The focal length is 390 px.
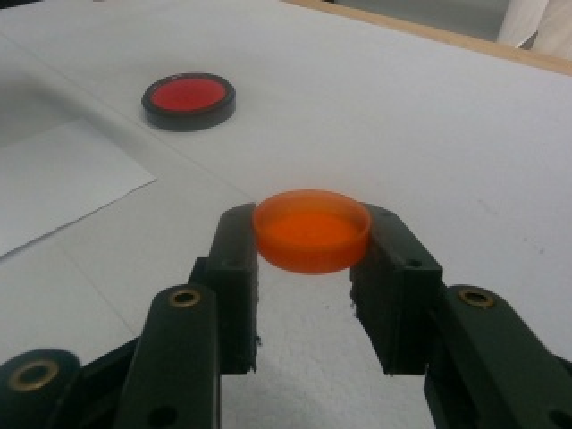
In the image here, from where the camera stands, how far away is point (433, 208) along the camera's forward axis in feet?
0.709

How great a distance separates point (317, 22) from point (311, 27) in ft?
0.060

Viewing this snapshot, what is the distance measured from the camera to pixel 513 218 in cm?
21.0

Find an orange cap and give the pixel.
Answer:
[310,229]

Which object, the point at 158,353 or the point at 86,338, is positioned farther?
the point at 86,338

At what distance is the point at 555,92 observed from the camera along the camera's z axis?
315 millimetres

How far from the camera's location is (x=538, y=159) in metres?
0.250

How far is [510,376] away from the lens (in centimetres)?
5.2

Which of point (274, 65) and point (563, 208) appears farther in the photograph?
point (274, 65)

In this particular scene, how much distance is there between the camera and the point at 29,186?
0.740ft

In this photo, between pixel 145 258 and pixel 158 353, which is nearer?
pixel 158 353

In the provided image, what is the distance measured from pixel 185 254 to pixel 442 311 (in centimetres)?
14.3

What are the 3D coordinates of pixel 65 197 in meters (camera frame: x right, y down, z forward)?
(-0.128, -0.010, 0.219)

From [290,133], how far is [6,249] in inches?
7.12

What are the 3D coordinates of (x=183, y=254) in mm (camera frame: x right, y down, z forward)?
(-51, 20, 189)

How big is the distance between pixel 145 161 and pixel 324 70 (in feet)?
0.603

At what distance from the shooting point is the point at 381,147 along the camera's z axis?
10.14 inches

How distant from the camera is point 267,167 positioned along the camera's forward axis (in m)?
0.242
